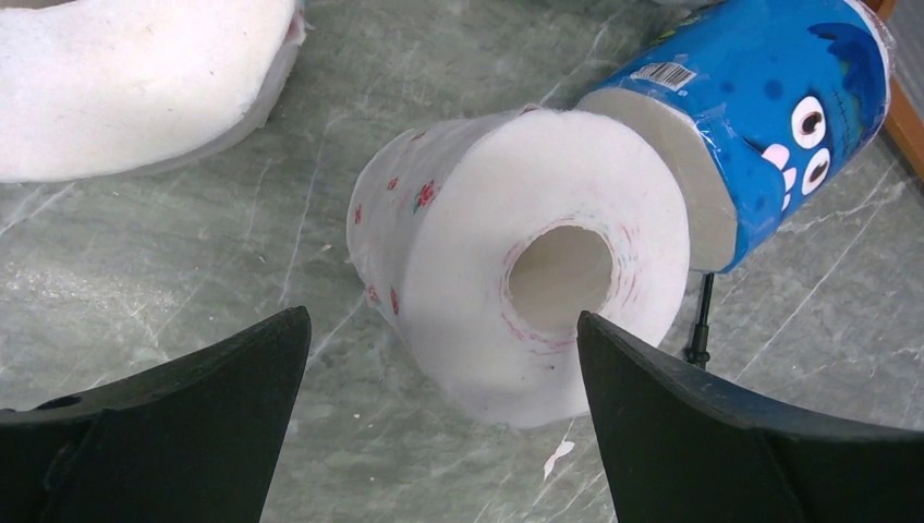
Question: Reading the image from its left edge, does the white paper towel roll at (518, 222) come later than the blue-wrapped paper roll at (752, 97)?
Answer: No

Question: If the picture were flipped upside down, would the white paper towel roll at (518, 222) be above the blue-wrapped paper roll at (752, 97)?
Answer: Yes

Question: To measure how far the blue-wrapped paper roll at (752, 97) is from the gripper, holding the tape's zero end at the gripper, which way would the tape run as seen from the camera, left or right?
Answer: Right

